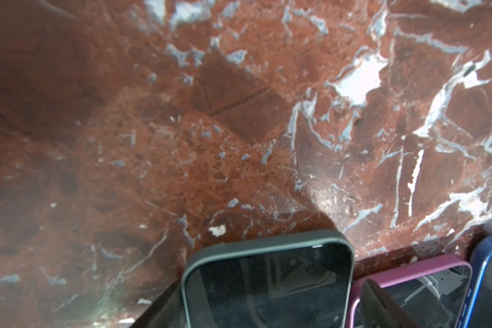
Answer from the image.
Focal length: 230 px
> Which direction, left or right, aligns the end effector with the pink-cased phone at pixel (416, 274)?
Right
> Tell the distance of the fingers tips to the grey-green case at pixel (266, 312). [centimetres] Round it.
1 cm
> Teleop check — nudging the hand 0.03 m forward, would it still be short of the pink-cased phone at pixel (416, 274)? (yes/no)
No
